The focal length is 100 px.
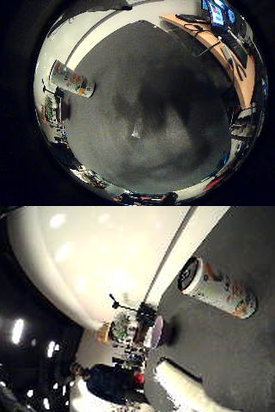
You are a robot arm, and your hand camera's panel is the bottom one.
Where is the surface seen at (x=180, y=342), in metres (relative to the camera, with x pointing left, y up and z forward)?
(-0.172, -0.144, 0.402)

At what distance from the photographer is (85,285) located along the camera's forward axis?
143.5 centimetres

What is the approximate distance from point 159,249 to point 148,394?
0.93m

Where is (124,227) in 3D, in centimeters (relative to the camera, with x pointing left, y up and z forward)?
(10.7, 50.4, 55.8)

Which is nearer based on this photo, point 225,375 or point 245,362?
point 245,362

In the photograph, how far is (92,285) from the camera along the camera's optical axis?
137.1cm

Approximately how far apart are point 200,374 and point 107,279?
115.9cm

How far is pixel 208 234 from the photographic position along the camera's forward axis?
376mm

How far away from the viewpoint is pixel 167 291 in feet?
2.89

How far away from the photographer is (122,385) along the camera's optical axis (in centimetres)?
135.7

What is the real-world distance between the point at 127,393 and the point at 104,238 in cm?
175.9

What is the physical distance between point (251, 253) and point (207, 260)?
22.8cm

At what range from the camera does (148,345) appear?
1336 mm

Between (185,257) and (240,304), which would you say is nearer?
(240,304)

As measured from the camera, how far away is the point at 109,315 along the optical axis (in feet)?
7.52

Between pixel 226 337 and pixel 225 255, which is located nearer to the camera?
pixel 226 337

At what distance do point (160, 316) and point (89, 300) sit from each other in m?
1.70

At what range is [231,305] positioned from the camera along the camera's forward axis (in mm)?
119

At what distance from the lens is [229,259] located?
0.21m

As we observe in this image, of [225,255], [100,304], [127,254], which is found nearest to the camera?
[225,255]

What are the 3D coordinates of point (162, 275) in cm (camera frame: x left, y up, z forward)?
(-19.6, 28.1, 82.6)

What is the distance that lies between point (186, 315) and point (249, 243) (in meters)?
0.35

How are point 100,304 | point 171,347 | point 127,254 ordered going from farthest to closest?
point 100,304, point 127,254, point 171,347
